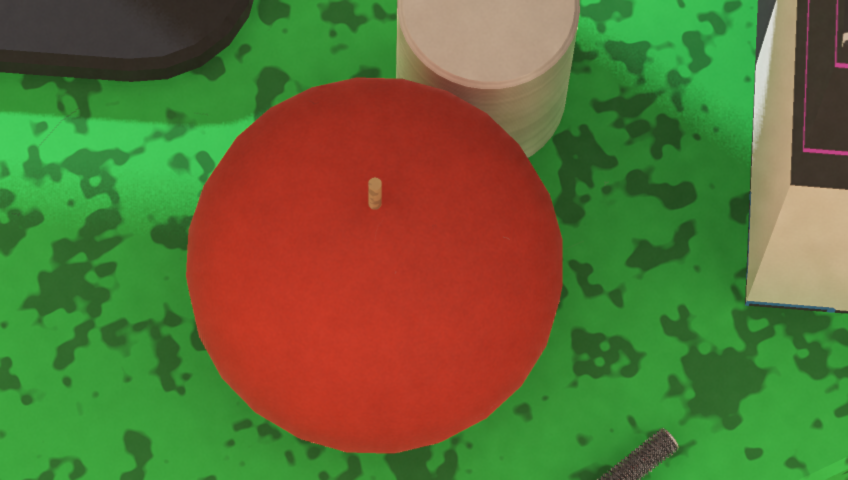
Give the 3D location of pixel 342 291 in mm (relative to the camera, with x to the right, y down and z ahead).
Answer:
(-15, 10, 535)

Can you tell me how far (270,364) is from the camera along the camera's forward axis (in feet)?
1.788

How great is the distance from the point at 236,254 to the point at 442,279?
0.041 meters

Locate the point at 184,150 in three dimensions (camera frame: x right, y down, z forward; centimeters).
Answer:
(-5.2, -2.0, 61.7)

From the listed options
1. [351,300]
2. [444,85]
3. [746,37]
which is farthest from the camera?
[746,37]

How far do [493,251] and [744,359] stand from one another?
3.33 inches

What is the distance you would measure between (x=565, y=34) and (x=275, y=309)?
0.088 meters

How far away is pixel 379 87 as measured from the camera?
0.559 meters

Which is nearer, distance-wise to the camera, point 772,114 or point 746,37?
point 772,114

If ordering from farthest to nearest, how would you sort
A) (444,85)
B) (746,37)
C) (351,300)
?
(746,37)
(444,85)
(351,300)

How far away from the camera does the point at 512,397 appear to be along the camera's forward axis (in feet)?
1.964

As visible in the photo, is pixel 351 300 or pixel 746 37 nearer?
pixel 351 300

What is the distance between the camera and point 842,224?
557mm

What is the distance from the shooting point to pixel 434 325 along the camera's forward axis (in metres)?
0.538

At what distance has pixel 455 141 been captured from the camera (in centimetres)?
54.9

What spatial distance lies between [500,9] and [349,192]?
0.205 ft

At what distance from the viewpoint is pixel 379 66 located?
2.049ft

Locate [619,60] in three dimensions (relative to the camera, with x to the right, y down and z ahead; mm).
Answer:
(43, -40, 626)

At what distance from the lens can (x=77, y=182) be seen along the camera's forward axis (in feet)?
2.014

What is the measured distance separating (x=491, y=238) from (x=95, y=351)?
10.4 centimetres

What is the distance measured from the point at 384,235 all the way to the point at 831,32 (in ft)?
0.313

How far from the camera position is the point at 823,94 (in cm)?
50.0
